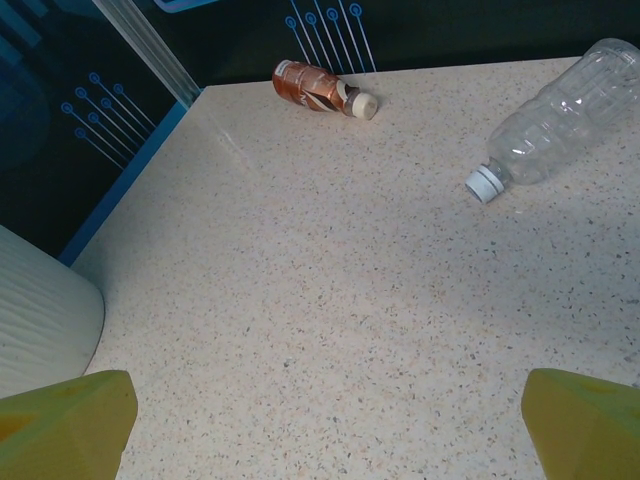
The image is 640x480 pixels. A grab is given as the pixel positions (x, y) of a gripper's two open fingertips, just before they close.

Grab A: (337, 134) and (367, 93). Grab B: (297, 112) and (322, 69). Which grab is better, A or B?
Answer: B

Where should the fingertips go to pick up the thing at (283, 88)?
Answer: [[309, 113], [343, 75]]

